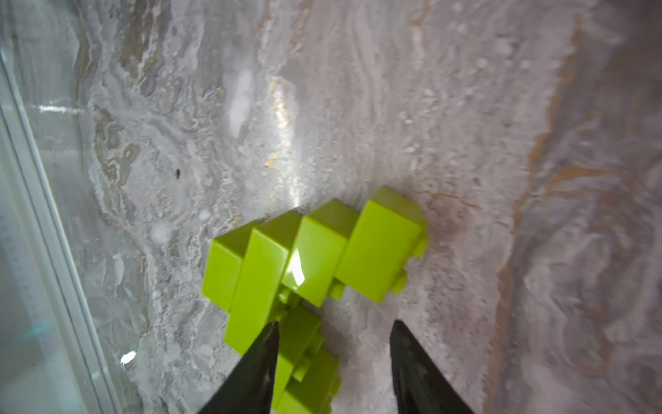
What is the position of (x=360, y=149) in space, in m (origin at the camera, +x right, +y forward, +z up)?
(0.014, 0.109, 0.023)

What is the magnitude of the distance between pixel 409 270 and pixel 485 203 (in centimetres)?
4.3

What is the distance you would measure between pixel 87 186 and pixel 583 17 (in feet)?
1.014

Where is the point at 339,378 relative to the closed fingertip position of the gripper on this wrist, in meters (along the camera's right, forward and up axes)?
(0.004, 0.041, -0.046)

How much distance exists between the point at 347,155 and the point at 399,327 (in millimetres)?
72

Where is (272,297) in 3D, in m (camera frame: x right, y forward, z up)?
(-0.026, 0.101, -0.039)

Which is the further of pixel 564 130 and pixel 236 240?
pixel 236 240

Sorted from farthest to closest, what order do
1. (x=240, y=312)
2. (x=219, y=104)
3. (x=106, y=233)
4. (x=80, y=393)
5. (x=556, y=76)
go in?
(x=80, y=393) → (x=106, y=233) → (x=219, y=104) → (x=240, y=312) → (x=556, y=76)

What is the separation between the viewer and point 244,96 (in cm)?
12.4

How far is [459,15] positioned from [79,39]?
237mm

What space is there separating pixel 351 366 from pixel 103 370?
284 millimetres

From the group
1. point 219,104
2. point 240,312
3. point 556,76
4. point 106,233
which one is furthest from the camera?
point 106,233

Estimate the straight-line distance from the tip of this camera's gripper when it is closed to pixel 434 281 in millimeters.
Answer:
52

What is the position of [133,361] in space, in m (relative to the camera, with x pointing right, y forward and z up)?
(-0.186, 0.219, -0.140)

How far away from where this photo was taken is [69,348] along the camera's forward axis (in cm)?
26.2

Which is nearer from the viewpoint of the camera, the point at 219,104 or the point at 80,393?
the point at 219,104

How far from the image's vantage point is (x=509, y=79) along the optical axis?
0.085 metres

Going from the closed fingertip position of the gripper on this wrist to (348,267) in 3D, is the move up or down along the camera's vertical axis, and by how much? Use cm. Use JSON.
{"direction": "up", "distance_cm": 2.8}

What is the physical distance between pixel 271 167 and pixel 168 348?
181mm

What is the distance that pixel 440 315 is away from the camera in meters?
0.111

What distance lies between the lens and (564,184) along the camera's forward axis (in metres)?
0.086

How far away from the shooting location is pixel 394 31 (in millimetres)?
95

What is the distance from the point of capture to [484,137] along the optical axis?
91 millimetres

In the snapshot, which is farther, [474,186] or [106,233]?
[106,233]

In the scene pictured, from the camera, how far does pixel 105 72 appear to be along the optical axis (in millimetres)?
157

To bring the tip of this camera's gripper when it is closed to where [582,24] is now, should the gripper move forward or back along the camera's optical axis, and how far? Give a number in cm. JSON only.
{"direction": "back", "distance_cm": 1.9}

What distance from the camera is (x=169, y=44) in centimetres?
13.5
